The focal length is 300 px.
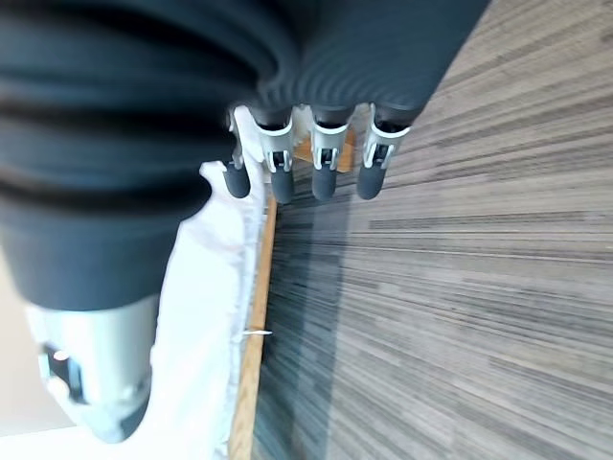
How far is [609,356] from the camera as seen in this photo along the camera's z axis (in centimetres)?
44.7

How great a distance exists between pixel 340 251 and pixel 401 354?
35.8 cm

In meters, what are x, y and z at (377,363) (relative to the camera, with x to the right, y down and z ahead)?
(0.230, 0.319, 0.812)

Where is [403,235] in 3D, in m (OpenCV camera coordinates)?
(0.288, -0.024, 0.780)

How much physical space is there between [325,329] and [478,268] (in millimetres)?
527

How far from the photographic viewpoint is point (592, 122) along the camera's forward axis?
487 millimetres

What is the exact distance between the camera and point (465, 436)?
0.612 m

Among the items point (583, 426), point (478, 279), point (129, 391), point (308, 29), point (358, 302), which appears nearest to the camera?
point (308, 29)

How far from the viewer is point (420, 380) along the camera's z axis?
70.3 centimetres

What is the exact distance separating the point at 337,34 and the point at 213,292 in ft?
2.322

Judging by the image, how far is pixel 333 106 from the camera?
0.285 ft

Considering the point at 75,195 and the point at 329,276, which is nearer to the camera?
the point at 75,195

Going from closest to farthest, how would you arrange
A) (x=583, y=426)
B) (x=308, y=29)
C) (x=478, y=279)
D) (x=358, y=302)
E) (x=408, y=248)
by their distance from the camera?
(x=308, y=29) → (x=583, y=426) → (x=478, y=279) → (x=408, y=248) → (x=358, y=302)

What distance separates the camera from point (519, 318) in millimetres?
554

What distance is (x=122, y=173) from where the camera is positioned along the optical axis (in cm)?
6.4

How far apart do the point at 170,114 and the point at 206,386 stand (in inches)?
30.55

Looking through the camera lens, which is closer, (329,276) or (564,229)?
(564,229)

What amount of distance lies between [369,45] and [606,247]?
0.615 m

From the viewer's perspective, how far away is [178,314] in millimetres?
687

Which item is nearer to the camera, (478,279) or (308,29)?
(308,29)

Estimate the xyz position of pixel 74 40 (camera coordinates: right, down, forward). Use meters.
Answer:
(-0.032, -0.030, 0.044)

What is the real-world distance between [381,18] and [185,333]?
0.730 m

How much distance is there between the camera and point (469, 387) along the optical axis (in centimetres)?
61.5
